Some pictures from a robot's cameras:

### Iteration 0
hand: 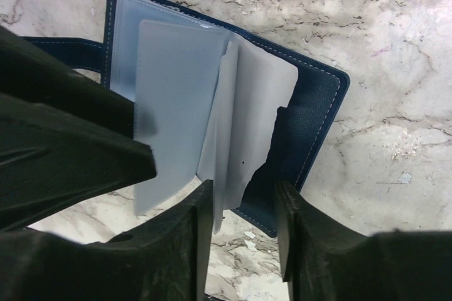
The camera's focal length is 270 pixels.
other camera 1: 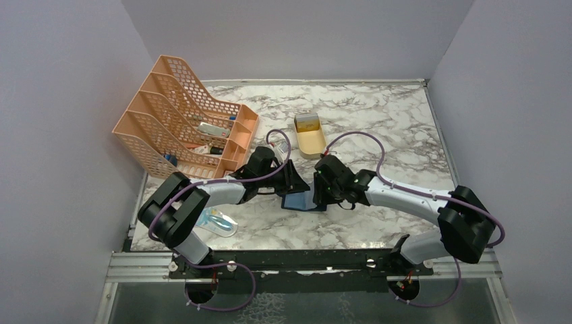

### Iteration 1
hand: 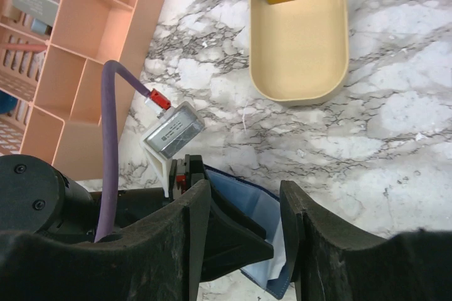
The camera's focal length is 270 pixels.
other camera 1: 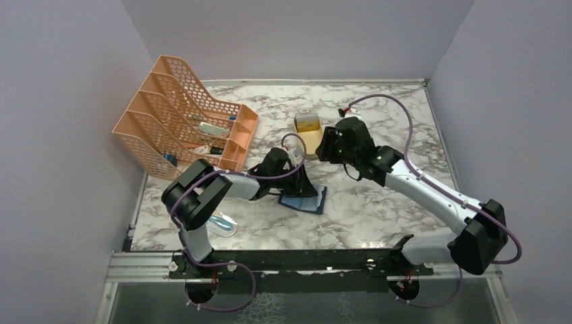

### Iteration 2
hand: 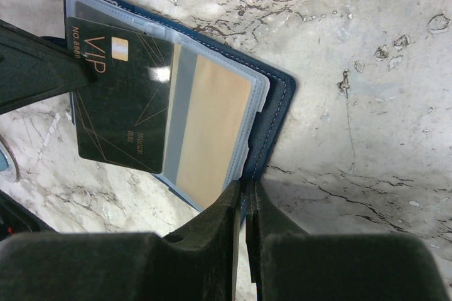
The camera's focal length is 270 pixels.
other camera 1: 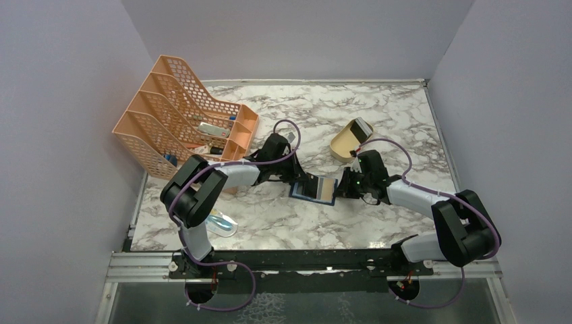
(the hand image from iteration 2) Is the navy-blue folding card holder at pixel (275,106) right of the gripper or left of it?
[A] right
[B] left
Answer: [A]
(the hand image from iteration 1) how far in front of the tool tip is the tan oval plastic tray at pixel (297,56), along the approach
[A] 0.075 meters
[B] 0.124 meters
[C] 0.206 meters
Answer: [C]
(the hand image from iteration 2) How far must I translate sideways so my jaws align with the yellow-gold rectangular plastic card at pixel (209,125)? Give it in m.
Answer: 0.018 meters to the left.
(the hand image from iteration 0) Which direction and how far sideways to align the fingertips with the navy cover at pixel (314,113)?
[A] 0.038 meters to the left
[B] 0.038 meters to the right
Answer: [B]
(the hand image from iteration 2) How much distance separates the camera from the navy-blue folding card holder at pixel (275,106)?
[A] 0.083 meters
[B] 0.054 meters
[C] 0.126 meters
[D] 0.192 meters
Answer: [C]
